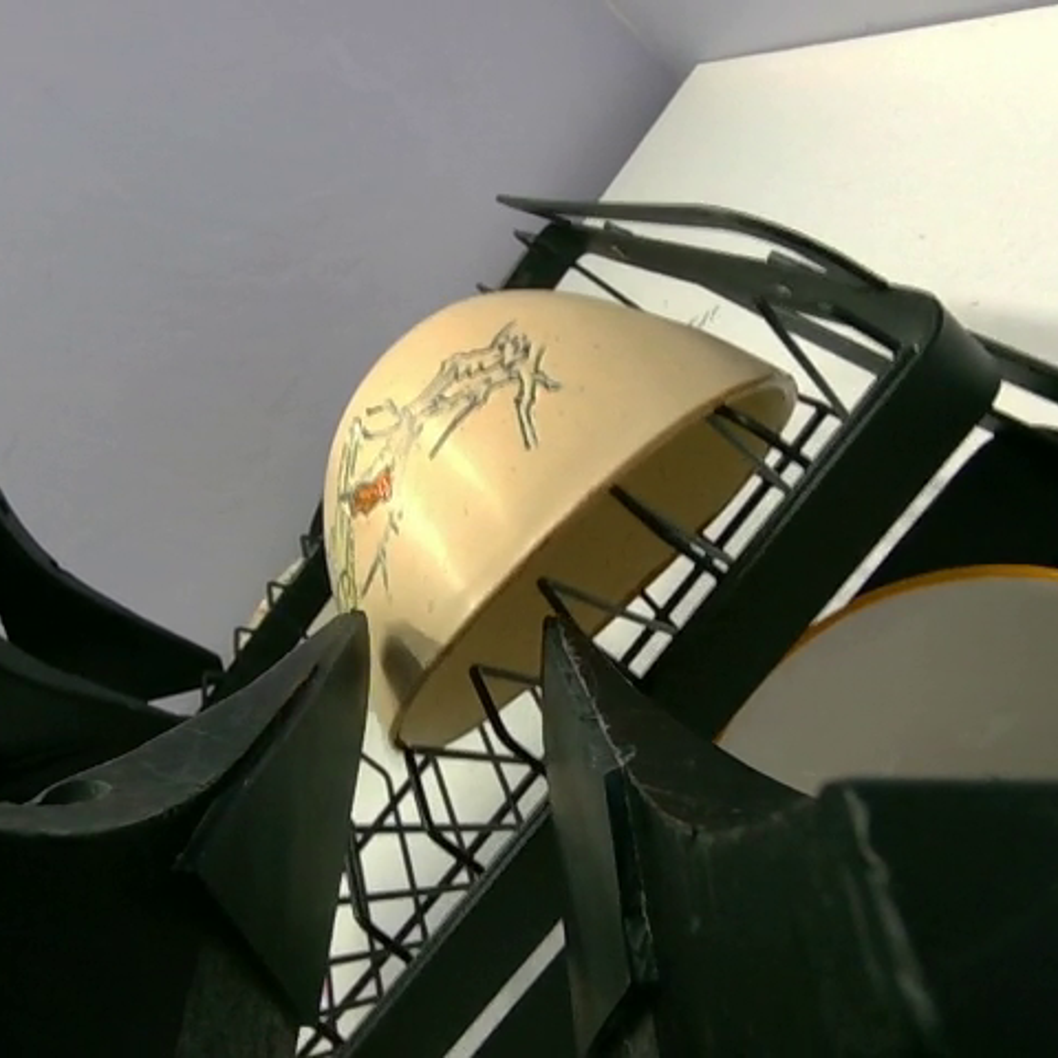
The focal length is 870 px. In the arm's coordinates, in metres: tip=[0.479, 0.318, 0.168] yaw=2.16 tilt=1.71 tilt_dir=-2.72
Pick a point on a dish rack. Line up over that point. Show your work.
Dish rack: at (913, 463)
Spot straight below the gripper: (451, 632)
Offset right in the image ≈ 0.069 m
Offset up in the image ≈ 0.017 m
Image right, in the arm's axes = (cos(yaw), sin(yaw)) = (cos(2.16), sin(2.16)) = (-0.556, 0.831)
Image up, in the arm's axes = (-sin(yaw), cos(yaw)) = (-0.831, -0.556)
Move = offset right × image right + offset up × image up = 0.069 × (-0.556, 0.831) + 0.017 × (-0.831, -0.556) = (-0.052, 0.048) m
Target = tip + move = (0.479, 0.318) + (-0.052, 0.048) = (0.427, 0.366) m
Length of the move = √((-0.052)² + 0.048²) = 0.071 m
Lined up before the move (within 0.02 m)? 0.071 ≥ 0.02, so no
